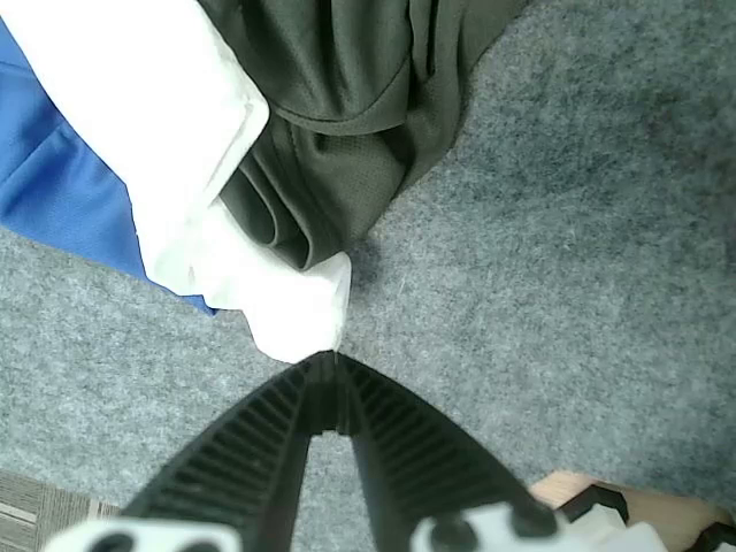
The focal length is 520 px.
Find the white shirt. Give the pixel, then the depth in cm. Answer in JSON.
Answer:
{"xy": [150, 127], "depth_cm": 16.0}

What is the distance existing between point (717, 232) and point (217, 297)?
0.626 feet

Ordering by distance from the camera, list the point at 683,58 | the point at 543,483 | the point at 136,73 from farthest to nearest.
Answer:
the point at 543,483
the point at 683,58
the point at 136,73

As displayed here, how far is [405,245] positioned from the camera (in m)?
0.211

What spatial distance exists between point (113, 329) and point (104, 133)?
0.334 feet

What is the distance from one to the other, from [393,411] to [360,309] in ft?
0.375

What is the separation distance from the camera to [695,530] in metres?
0.227

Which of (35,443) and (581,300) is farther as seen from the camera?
(35,443)

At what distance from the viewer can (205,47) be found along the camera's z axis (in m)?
0.142

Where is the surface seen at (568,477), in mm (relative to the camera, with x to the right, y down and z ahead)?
(88, 88, 228)

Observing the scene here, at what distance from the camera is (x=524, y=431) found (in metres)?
0.222

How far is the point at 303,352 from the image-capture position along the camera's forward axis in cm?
18.1

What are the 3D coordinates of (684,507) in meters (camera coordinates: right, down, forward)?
(0.137, 0.099, 0.223)

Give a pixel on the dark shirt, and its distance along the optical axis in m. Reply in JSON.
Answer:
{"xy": [345, 104], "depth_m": 0.167}

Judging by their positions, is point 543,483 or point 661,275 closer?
point 661,275

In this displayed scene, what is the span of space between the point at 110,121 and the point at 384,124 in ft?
0.288

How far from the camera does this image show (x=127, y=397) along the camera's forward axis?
0.803ft

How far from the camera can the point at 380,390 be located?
0.115m

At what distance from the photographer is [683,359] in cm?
20.7
